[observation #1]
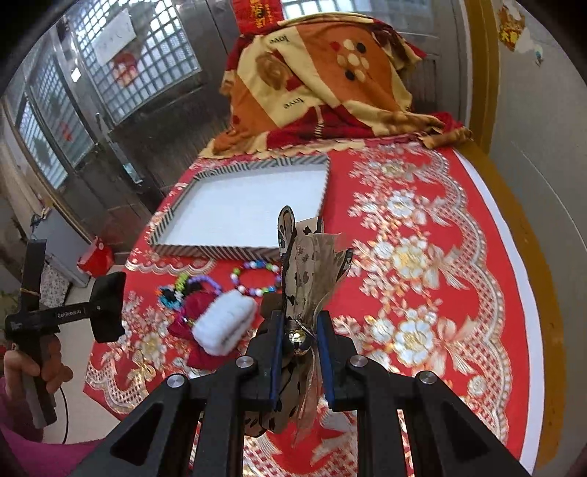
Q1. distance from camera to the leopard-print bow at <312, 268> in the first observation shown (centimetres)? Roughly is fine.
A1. 12

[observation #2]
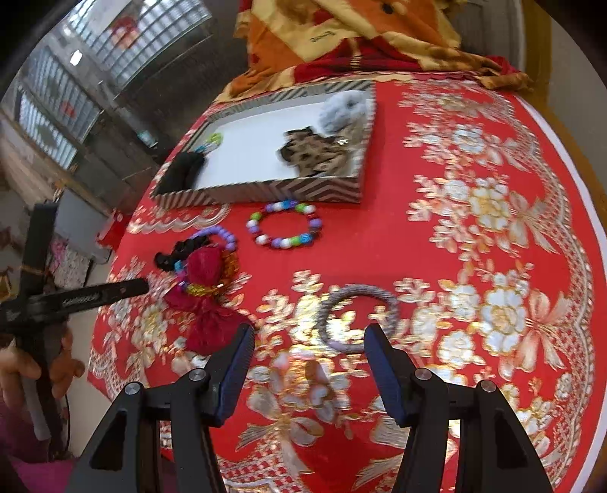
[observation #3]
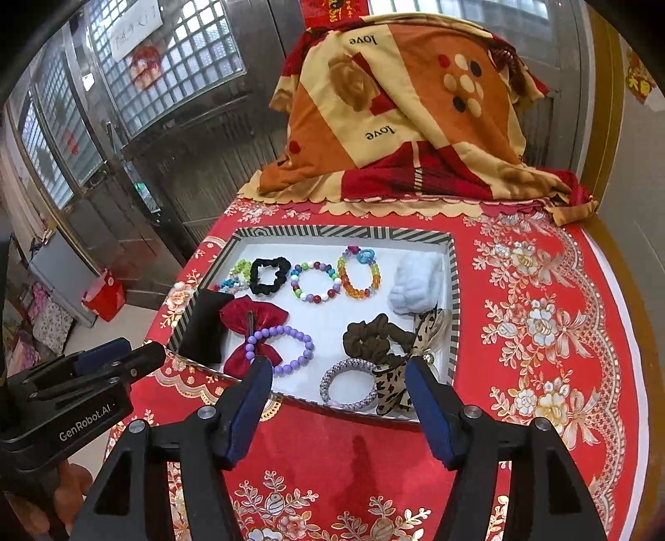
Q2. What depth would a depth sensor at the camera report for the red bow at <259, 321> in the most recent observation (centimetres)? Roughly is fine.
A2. 29

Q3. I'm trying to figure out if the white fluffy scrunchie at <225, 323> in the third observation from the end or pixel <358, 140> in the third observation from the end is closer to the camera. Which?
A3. white fluffy scrunchie at <225, 323> in the third observation from the end

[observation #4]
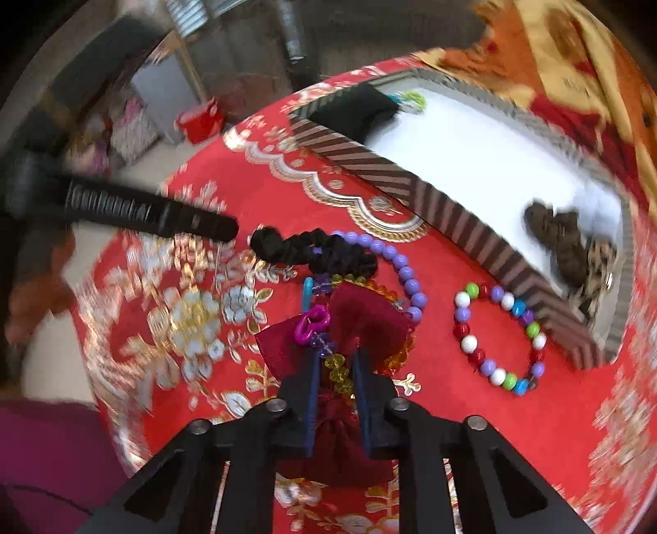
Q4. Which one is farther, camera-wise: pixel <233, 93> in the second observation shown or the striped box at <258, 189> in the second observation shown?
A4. pixel <233, 93> in the second observation shown

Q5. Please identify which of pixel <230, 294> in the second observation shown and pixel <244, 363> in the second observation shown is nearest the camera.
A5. pixel <244, 363> in the second observation shown

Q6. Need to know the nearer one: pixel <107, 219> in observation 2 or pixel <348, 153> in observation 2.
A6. pixel <348, 153> in observation 2

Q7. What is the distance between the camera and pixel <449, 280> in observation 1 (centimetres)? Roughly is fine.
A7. 24

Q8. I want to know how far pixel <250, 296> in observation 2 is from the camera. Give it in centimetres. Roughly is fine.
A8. 21

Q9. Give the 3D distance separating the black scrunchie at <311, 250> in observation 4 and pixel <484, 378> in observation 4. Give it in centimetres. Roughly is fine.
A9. 13

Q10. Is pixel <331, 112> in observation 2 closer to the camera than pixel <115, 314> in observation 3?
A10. Yes

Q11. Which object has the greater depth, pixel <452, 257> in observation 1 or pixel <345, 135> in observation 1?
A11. pixel <345, 135> in observation 1

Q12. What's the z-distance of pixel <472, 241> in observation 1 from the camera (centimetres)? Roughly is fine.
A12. 26

